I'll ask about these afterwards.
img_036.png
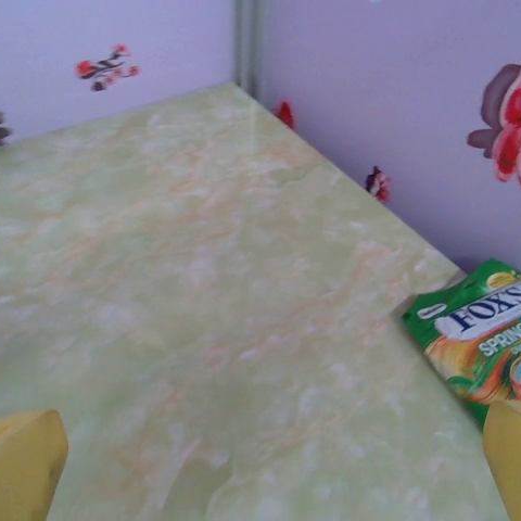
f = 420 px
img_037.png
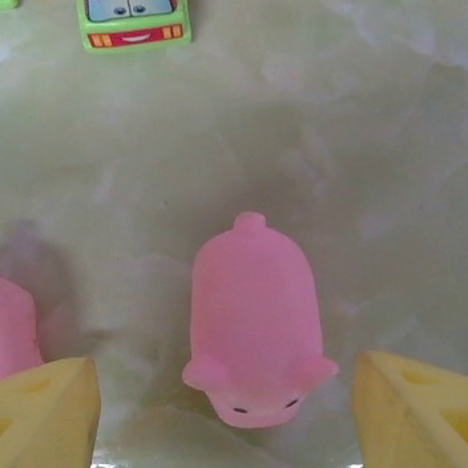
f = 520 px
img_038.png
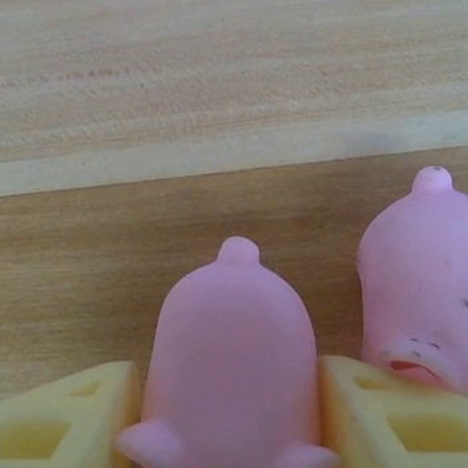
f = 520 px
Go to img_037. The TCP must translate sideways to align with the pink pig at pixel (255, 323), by 0.3 inches to the right.
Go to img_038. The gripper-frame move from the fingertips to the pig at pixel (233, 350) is 0.0 inches to the right, 0.6 inches up and 0.3 inches back.
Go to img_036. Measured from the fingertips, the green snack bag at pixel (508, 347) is 10.8 inches away.
